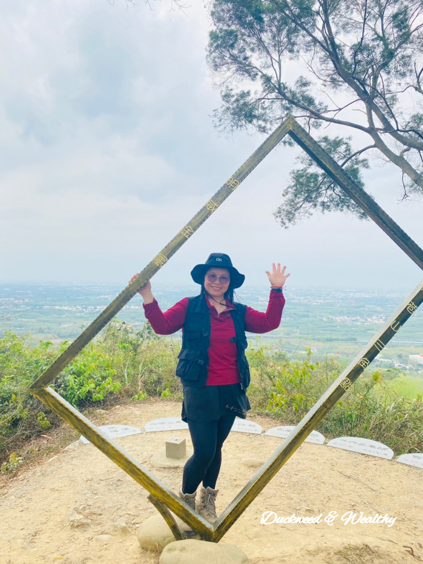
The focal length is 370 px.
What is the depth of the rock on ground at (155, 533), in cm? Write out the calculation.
Edge pixels: (143, 522), (162, 550)
Actual size ≈ 22.6 cm
Size in pixels = √((162 − 143)² + (550 − 522)²) = 34 px
Depth = focal length × actual size / size in pixels = 370 × 22.6 / 34 = 245.9 cm
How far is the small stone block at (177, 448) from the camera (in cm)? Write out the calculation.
Edge pixels: (175, 437), (175, 459)
Actual size ≈ 24.2 cm
Size in pixels = 459 − 437 = 22 px
Depth = focal length × actual size / size in pixels = 370 × 24.2 / 22 = 407.0 cm
